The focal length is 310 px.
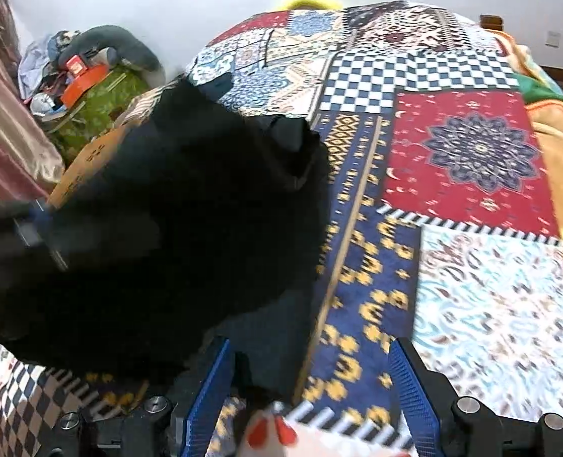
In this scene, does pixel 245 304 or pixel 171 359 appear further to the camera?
pixel 245 304

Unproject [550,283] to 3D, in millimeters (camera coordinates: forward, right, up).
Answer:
(153, 184, -31)

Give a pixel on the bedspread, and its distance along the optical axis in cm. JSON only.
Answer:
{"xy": [470, 236], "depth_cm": 20.0}

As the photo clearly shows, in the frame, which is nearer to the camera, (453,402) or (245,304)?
(453,402)

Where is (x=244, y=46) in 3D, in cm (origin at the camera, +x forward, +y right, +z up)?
(64.2, -9.3, 43.2)

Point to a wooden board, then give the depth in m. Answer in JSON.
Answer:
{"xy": [87, 161], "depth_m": 0.808}

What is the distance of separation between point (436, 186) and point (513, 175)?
0.083 meters

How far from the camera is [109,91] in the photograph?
1.353 meters

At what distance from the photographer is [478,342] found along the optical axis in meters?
0.144

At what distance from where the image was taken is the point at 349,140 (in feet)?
0.995

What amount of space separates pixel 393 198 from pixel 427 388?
0.183 metres

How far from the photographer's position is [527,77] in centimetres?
26.8

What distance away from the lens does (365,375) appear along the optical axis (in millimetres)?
134

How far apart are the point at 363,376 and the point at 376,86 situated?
348 mm

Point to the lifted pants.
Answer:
(178, 236)

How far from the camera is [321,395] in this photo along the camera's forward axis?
0.126m

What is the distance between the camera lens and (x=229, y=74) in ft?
1.929

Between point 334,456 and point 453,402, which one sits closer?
point 453,402

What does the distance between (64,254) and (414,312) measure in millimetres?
174

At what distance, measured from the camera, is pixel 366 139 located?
30.4 cm
